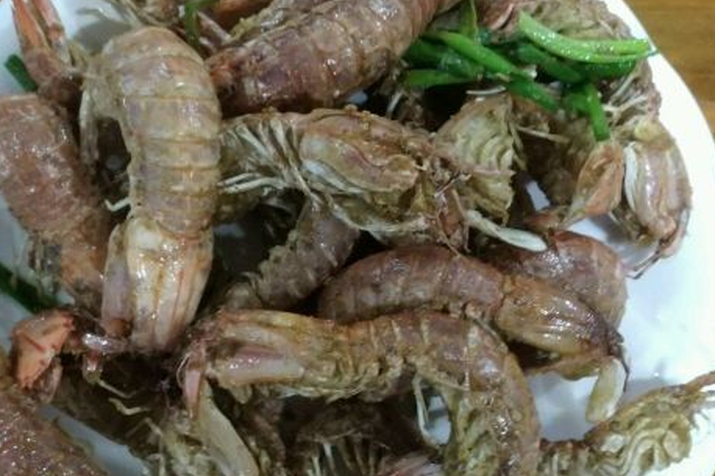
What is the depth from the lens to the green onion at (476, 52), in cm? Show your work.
Edges: (423, 41), (527, 79)
Real size parallel to the image plane ~ 3.9 cm
Size in pixels = sqrt((527 - 423)**2 + (79 - 41)**2) = 111 px
Focal length ~ 850 px
Distance = focal length * real size / size in pixels = 850 * 3.9 / 111 = 29.9 cm
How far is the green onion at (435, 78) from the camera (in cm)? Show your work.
Edges: (407, 85), (470, 77)
Real size parallel to the image plane ~ 2.3 cm
Size in pixels = sqrt((470 - 407)**2 + (85 - 77)**2) = 64 px
Distance = focal length * real size / size in pixels = 850 * 2.3 / 64 = 30.5 cm
